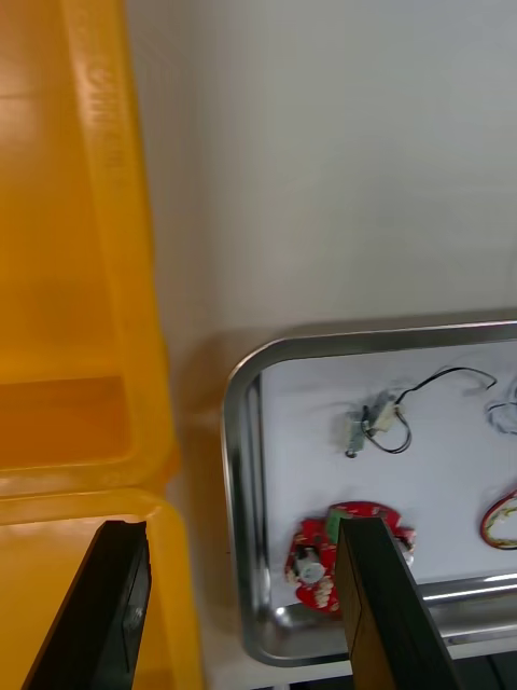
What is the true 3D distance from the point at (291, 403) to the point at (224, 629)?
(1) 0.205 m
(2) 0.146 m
1
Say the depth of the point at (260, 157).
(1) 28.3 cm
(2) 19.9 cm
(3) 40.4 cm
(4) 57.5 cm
2
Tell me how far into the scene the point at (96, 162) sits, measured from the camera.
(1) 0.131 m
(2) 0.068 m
1
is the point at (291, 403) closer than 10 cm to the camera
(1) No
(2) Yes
1
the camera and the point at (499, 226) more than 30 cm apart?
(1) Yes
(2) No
2
